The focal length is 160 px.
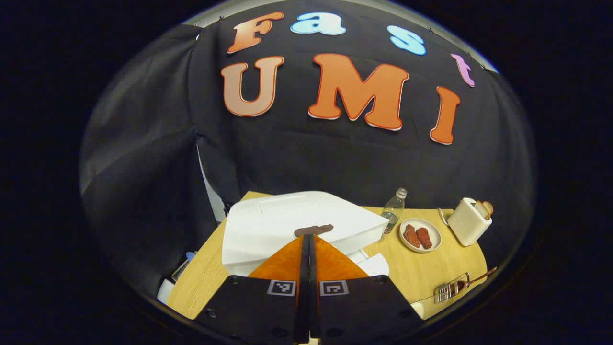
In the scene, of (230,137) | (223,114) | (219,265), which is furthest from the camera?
(230,137)

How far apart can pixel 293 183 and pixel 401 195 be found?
1.504 feet

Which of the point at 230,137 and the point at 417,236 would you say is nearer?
the point at 417,236

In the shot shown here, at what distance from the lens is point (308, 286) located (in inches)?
2.47

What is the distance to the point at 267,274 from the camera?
75mm

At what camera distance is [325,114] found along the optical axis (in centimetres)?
50.0

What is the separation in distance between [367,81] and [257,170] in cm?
64.5

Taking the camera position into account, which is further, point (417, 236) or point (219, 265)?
point (417, 236)

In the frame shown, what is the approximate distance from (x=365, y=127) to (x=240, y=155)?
0.590 meters

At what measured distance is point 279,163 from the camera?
0.655 metres

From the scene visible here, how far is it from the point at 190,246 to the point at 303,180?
892 millimetres

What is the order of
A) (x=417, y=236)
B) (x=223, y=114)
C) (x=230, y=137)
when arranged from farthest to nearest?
(x=230, y=137)
(x=223, y=114)
(x=417, y=236)

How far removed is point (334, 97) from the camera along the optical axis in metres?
0.462

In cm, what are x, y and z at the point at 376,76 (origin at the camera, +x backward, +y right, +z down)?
(-38.7, 24.5, -38.2)

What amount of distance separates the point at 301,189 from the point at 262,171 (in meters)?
0.211

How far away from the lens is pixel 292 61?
41.9 cm

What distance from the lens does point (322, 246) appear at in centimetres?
11.8

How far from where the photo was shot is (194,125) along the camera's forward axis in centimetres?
62.9

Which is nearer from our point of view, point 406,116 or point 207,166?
point 406,116

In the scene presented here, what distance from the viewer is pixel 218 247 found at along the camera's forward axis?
1.260ft

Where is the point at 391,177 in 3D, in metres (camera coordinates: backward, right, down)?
(-0.577, 0.360, 0.014)

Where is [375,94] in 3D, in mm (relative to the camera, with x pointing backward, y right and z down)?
(-424, 239, -312)

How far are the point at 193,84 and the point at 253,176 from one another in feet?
2.272
